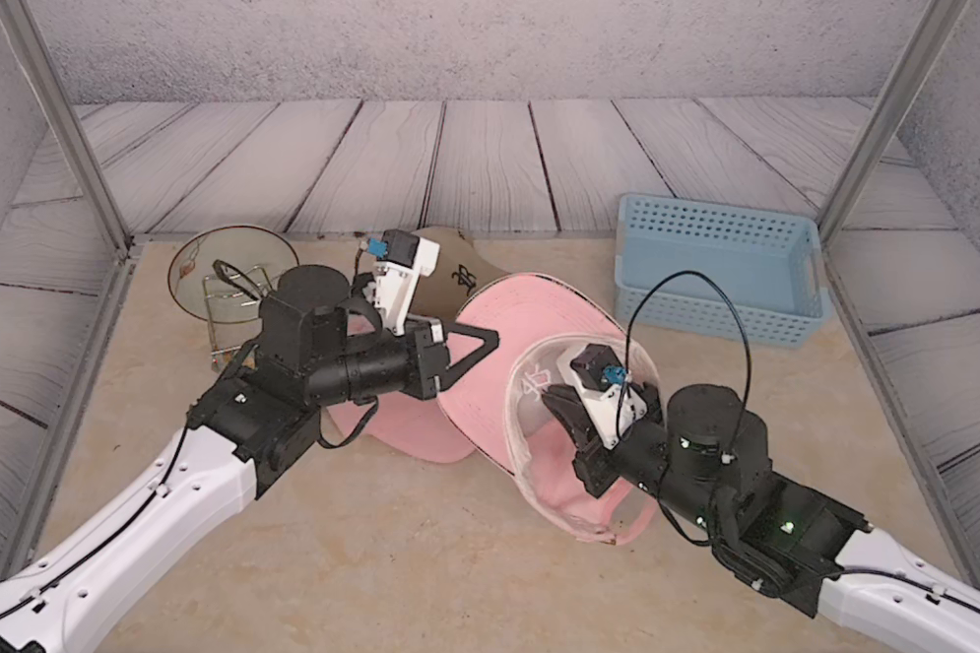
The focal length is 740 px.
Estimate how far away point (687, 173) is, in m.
1.182
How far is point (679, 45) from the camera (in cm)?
101.0
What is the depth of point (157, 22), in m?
0.986
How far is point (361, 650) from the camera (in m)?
0.824
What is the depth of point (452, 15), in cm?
98.5
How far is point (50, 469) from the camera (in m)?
1.000
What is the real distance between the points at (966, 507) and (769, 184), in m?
0.529
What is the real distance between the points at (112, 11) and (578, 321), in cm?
73.4
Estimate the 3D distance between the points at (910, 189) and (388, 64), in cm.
75.3
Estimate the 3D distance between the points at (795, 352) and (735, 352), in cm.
8.4
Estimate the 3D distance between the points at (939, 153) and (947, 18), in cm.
17.1
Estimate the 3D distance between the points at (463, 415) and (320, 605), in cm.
33.5
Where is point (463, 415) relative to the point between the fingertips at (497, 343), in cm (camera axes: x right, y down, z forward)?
-3.3, 6.6, -1.0
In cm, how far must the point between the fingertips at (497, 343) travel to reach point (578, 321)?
7.8
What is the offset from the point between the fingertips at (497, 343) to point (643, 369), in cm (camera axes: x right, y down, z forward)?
14.6, 2.8, 3.2
